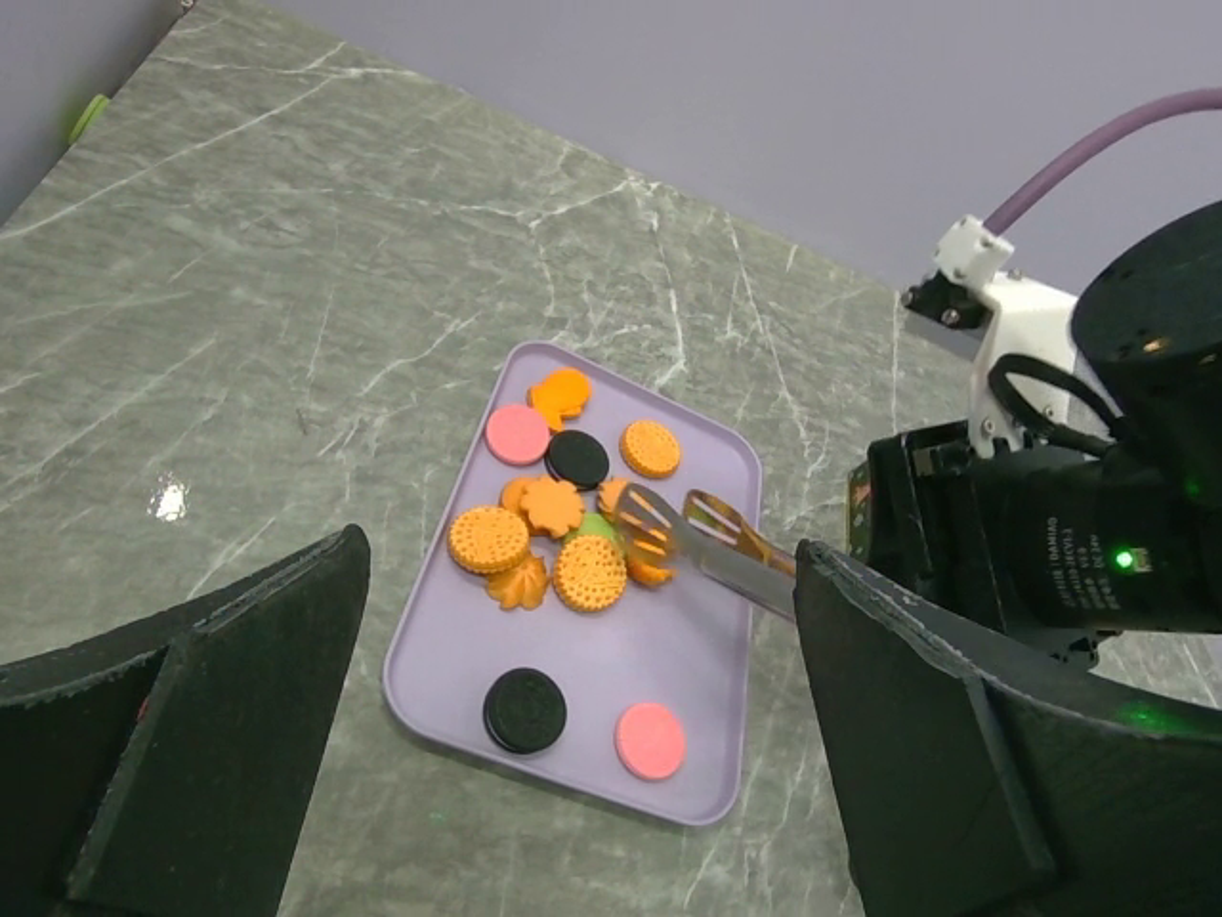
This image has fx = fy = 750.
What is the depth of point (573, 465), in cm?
51.7
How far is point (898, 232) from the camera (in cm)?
84.2
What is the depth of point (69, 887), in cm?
7.2
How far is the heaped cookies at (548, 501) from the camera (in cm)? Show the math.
Physical span ≈ 4.1 cm
Edge pixels: (534, 479), (569, 532)
Span in the image = √((569 − 534)² + (532 − 479)²) = 64 px
Depth = focal length × physical span / span in the image = 750 × 4.1 / 64 = 48.0 cm
